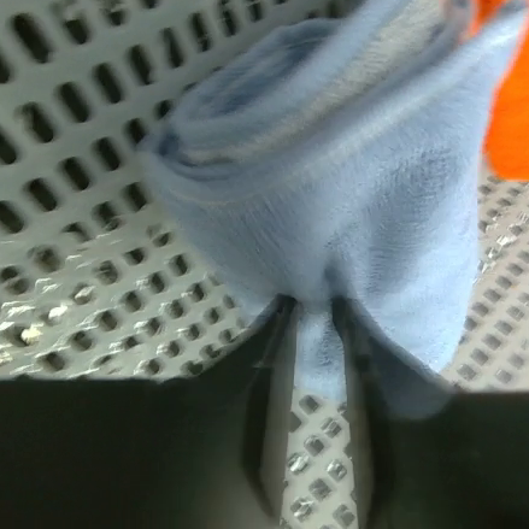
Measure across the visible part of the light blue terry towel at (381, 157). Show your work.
True span: about 10.6 cm
Edges: (274, 32), (475, 266)
Apparent span = sqrt((475 - 274)^2 + (266 - 32)^2) = 308 px
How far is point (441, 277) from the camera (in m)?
0.162
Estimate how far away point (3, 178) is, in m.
0.112
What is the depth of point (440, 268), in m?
0.160
